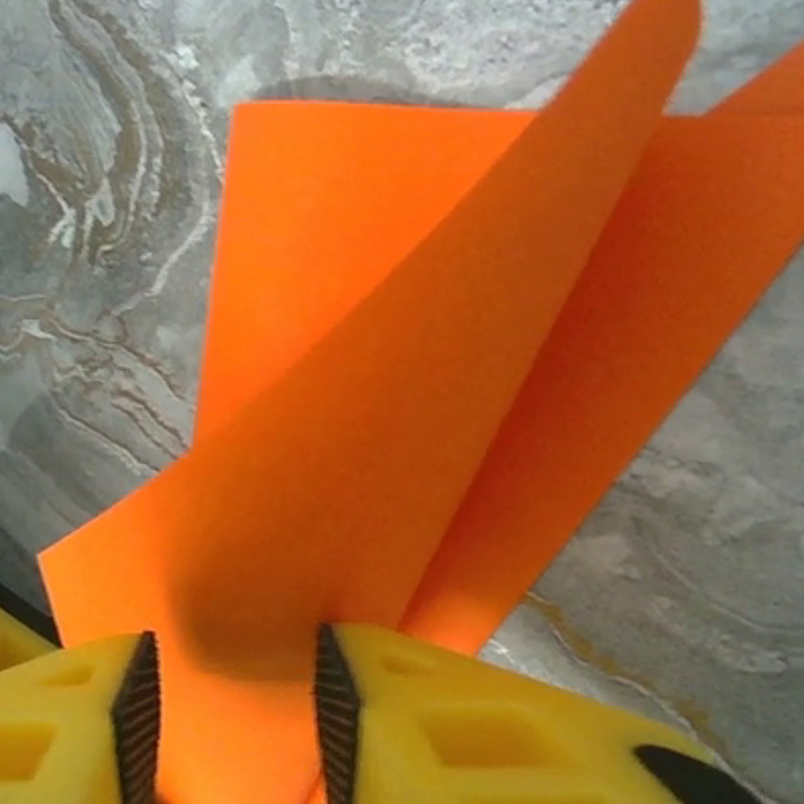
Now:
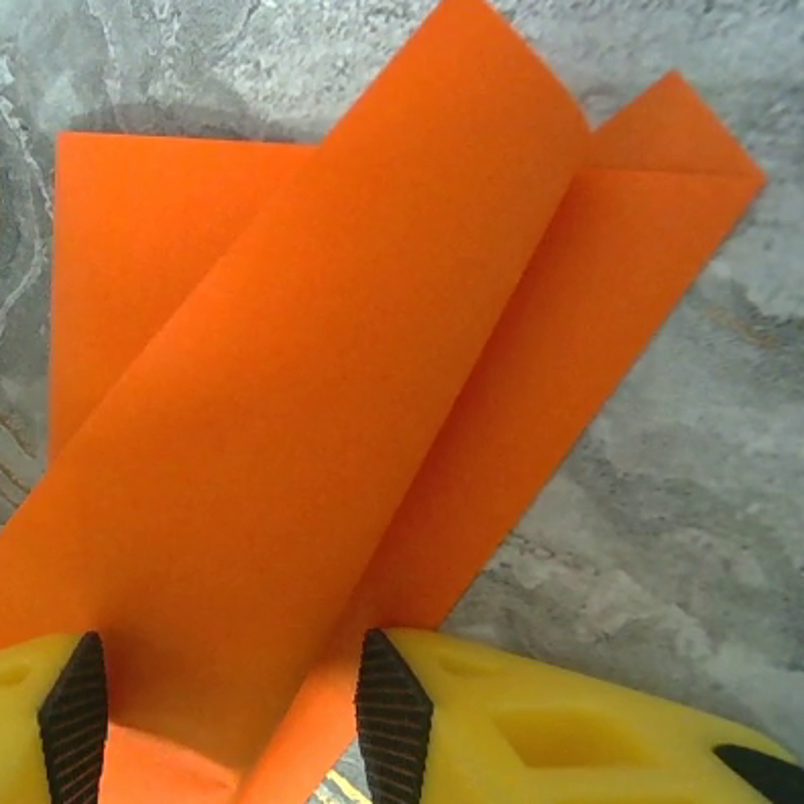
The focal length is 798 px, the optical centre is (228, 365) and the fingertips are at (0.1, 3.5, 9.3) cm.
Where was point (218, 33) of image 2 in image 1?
[393, 18]
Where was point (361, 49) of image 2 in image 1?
[524, 26]
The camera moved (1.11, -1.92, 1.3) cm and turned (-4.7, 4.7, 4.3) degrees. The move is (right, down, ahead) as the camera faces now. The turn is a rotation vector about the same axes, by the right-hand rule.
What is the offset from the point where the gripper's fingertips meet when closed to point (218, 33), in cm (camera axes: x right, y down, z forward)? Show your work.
Same point in image 1: (393, 18)
Lens distortion: small
Without the rotation = (393, 18) rotated by (4.7, -4.7, -4.3) degrees = (301, -67)
Shift in y = -67 - 33 = -100 px
Pixels from centre = -67 - 365 = -432 px
Depth = (focal length * move down - pixels from centre * move ahead) / shift = (798 * (-1.92) - (-432) * 1.3) / (-100) = (-1532.16 - (-561.6)) / (-100) = -970.56 / (-100) = 9.7 cm
Right of the camera = (x - centre x) * depth / focal length = (218 - 228) * 9.7 / 798 = -0.1 cm
Down from the camera = (y - centre y) * depth / focal length = (33 - 365) * 9.7 / 798 = -4.0 cm
From the fingertips = (right, down, depth) - fingertips = (-0.1, -4.0, 9.7) - (0.1, 3.5, 9.3) = (-0.2, -7.5, 0.4) cm
Between the fingers? no
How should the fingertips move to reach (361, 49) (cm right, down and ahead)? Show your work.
Same point in image 1: (524, 26)
Lens distortion: small
Without the rotation = (524, 26) rotated by (4.7, -4.7, -4.3) degrees = (433, -64)
Shift in y = -64 - 49 = -113 px
Pixels from centre = -64 - 365 = -429 px
Depth = (focal length * move down - pixels from centre * move ahead) / shift = (798 * (-1.92) - (-429) * 1.3) / (-113) = (-1532.16 - (-557.7)) / (-113) = -974.46 / (-113) = 8.6 cm
Right of the camera = (x - centre x) * depth / focal length = (361 - 228) * 8.6 / 798 = 1.4 cm
Down from the camera = (y - centre y) * depth / focal length = (49 - 365) * 8.6 / 798 = -3.4 cm
From the fingertips = (right, down, depth) - fingertips = (1.4, -3.4, 8.6) - (0.1, 3.5, 9.3) = (1.3, -6.9, -0.7) cm
Between the fingers? no
